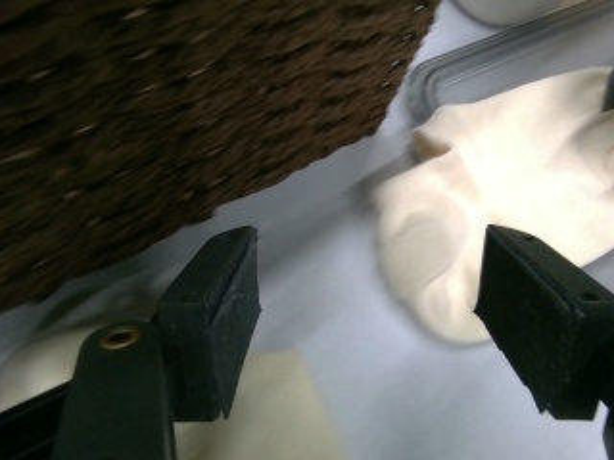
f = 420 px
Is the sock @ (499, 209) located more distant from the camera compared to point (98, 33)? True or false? True.
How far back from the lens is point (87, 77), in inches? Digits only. 2.9
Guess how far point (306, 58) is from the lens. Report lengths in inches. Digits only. 4.2
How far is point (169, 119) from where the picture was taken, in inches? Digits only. 3.9
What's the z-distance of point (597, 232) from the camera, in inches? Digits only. 6.2
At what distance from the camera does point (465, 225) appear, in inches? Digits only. 6.0
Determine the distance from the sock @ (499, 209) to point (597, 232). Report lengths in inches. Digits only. 1.6
